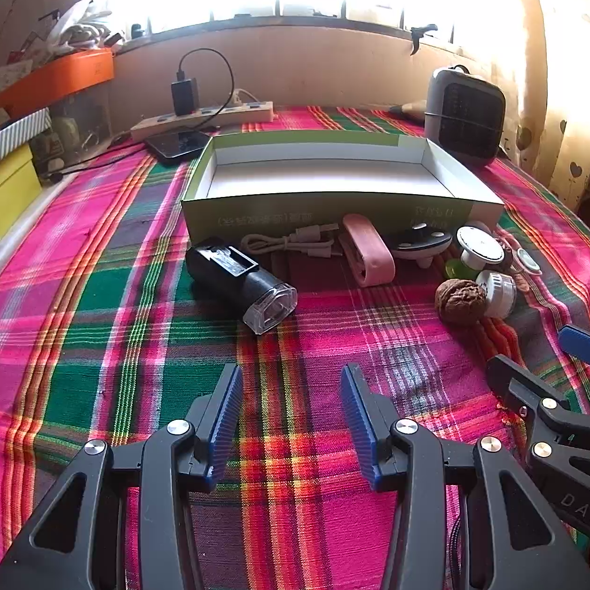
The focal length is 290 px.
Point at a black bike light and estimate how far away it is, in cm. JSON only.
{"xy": [240, 282], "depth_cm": 13.7}
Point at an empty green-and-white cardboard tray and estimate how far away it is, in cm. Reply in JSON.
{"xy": [330, 209], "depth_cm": 17.4}
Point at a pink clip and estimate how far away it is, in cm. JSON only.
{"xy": [367, 252], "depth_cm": 15.2}
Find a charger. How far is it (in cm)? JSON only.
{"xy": [184, 97], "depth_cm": 38.0}
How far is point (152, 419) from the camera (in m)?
0.11
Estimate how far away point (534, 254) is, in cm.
19.2
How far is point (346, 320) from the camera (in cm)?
14.7
